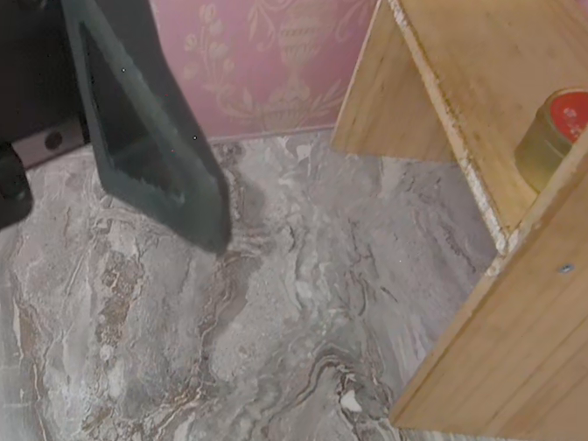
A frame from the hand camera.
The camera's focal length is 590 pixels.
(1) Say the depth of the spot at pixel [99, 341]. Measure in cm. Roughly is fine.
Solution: 54
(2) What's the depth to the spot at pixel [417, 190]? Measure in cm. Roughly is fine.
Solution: 83
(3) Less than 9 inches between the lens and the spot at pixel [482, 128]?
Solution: no
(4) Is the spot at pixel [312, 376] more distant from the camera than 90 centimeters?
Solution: no
